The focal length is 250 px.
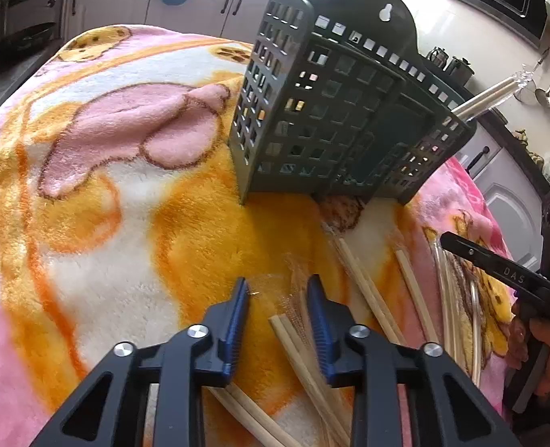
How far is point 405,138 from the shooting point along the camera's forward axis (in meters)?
0.148

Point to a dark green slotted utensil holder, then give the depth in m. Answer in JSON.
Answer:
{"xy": [335, 124], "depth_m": 0.126}

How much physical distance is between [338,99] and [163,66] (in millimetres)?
244

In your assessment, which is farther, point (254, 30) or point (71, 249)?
point (254, 30)

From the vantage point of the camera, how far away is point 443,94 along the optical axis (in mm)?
168

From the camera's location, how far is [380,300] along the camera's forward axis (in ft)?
0.463

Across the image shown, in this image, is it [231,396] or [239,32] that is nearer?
[231,396]

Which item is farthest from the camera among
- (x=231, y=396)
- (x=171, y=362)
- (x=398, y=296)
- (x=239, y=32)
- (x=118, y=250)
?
(x=239, y=32)

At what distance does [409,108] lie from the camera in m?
0.123

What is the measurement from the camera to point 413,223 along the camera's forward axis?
0.703 feet

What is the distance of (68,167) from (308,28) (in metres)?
0.160

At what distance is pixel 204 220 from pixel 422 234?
198 millimetres

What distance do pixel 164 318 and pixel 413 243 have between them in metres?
0.200

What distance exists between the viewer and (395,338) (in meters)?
0.127

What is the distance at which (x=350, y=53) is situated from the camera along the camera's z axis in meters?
0.088

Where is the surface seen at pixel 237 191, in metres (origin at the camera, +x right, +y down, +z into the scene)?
(-0.025, -0.021, 0.159)

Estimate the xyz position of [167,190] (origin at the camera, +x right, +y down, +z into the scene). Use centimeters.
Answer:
(-6.4, -2.0, 13.8)

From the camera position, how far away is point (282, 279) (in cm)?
13.2
